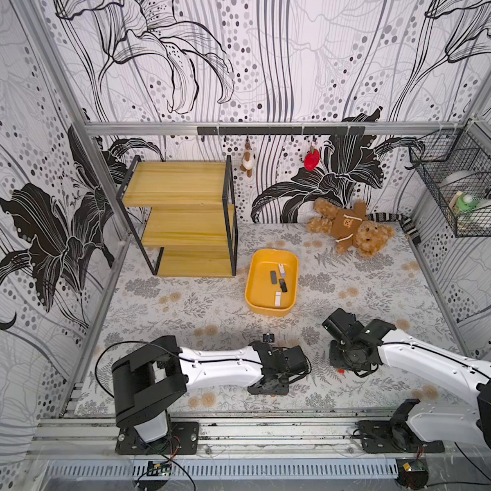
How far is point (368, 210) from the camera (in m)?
1.234
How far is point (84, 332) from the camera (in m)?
0.987
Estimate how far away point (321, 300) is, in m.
1.008
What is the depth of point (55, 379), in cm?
84.7
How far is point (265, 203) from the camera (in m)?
1.198
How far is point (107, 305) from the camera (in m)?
1.021
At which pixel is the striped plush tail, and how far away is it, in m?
(408, 225), 1.231 m
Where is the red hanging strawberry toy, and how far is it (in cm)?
(311, 159), 96.1 cm
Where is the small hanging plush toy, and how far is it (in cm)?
(248, 160), 95.7 cm
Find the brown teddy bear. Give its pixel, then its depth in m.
(350, 227), 1.117 m
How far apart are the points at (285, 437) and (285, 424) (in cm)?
3.0
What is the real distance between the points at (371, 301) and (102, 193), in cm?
102.1
